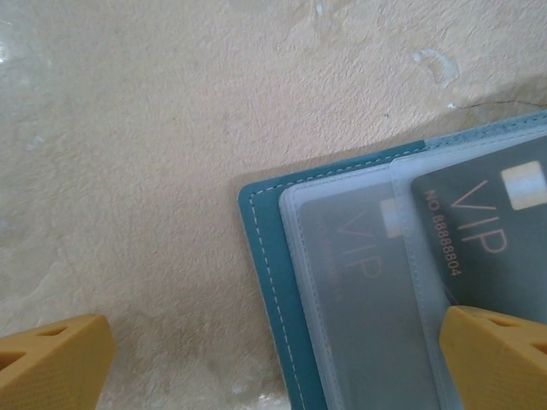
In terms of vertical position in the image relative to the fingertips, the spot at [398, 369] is further down.
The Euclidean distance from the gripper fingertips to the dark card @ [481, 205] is 67 mm.
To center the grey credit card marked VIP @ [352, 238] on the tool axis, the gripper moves 23 mm to the right and 21 mm up.
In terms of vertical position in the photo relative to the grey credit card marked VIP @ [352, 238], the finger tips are further down.
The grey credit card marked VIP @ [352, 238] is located 33 mm from the end effector's fingertips.
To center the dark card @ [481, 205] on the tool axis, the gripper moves 57 mm to the right and 31 mm up.
